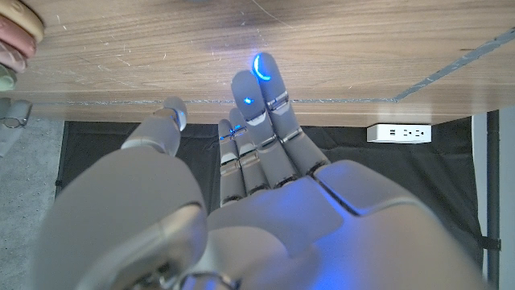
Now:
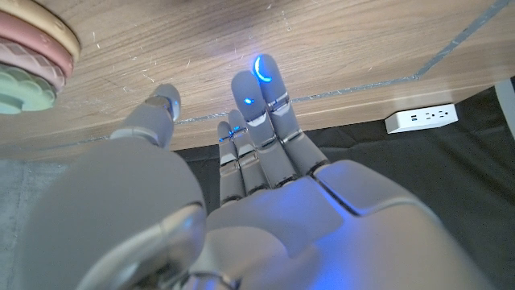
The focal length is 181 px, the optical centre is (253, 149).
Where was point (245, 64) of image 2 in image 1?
[224, 65]
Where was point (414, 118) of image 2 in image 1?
[392, 132]
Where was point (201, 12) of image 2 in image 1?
[173, 17]
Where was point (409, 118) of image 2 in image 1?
[388, 132]
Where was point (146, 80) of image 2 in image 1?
[122, 63]
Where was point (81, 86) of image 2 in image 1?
[52, 58]
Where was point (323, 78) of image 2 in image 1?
[304, 88]
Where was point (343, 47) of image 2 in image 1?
[321, 66]
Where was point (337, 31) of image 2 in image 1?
[315, 53]
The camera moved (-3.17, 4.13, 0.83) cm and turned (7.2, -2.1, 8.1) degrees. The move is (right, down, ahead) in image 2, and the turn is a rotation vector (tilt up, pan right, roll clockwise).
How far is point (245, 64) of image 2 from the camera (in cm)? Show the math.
Same point in image 1: (224, 65)
Lens distortion: small, but non-square pixels can throw off triangulation
Estimated depth ~ 25.2 cm
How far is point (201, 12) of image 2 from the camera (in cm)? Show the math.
Same point in image 1: (173, 17)
Lens distortion: small, but non-square pixels can throw off triangulation
Estimated depth ~ 17.3 cm
